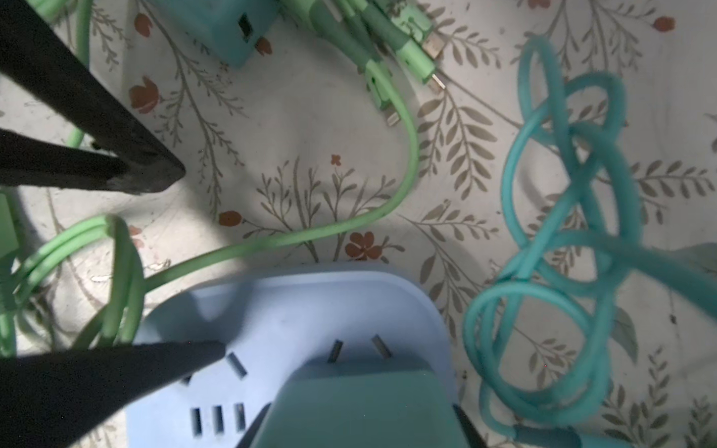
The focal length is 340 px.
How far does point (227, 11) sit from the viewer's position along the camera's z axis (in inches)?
4.14

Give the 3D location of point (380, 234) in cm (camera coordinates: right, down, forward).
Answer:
(0.8, 0.4, 12.9)

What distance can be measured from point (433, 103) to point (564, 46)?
55mm

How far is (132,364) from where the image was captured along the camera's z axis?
63 millimetres

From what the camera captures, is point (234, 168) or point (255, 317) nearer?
point (255, 317)

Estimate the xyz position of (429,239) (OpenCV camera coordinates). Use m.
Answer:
(0.027, 0.005, 0.129)

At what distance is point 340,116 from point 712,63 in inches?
5.78

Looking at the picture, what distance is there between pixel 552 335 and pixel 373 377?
0.282ft

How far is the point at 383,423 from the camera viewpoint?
6.5 cm

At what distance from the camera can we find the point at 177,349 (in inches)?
3.02

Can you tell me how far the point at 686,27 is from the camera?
13.0 centimetres

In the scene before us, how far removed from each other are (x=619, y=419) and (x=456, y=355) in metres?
0.070

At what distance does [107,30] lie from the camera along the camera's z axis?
12.8 cm

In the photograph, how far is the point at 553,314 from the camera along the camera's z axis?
130mm

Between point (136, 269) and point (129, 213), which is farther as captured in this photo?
point (129, 213)

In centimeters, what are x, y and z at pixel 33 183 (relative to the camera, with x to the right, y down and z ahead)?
(-8.9, -1.0, 9.5)

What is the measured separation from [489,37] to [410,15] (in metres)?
0.032

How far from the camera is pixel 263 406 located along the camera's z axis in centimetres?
9.8

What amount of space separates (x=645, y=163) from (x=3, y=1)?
7.49 inches

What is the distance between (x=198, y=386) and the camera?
9.8cm
